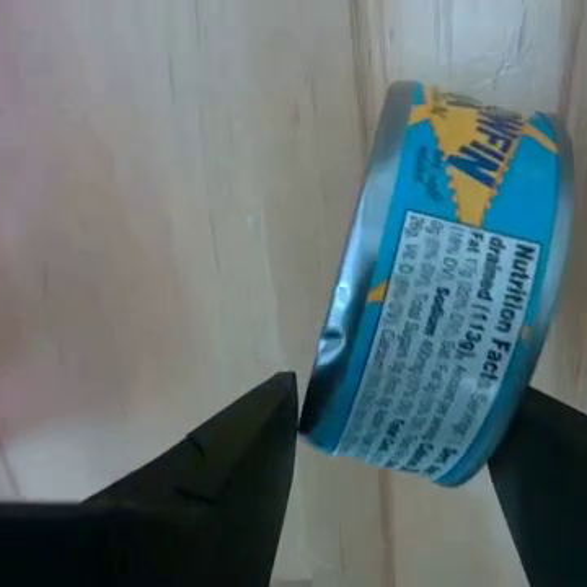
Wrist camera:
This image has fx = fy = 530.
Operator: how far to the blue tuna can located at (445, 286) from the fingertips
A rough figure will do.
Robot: 0.04 metres
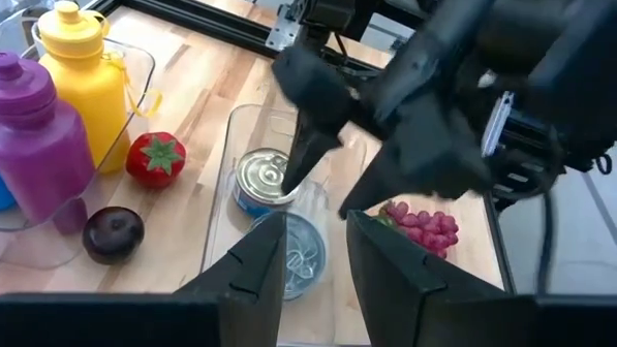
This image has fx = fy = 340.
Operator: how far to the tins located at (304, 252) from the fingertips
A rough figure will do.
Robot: 0.25 metres
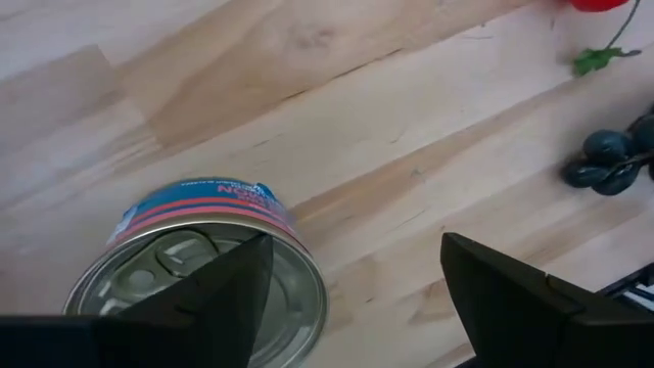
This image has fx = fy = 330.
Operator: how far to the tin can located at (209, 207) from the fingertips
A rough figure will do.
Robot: 0.05 metres
